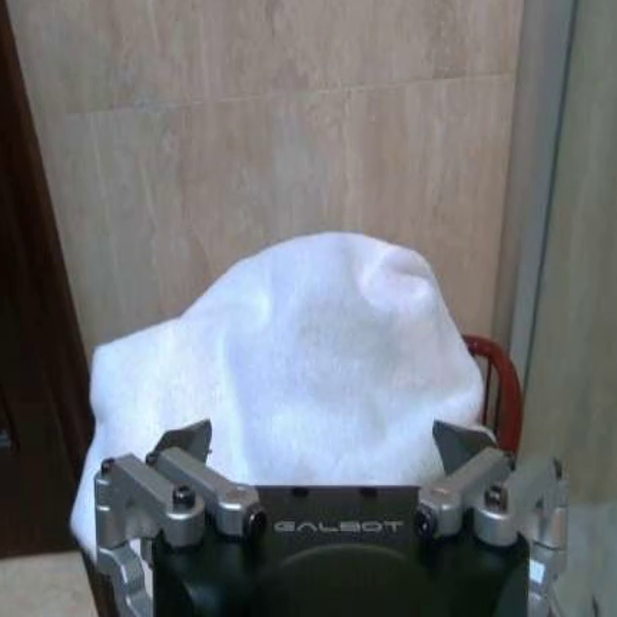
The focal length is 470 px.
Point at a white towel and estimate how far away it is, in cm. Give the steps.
Position in the image: (321, 355)
Opposite edges: (96, 416), (461, 339)
Size in the image = √((461 - 96)² + (416 - 339)²) = 373 px
Actual size ≈ 29.0 cm
Distance = focal length × actual size / size in the image = 470 × 29.0 / 373 = 36.5 cm
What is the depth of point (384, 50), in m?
0.466
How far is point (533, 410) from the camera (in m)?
0.553
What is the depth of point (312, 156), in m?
0.498
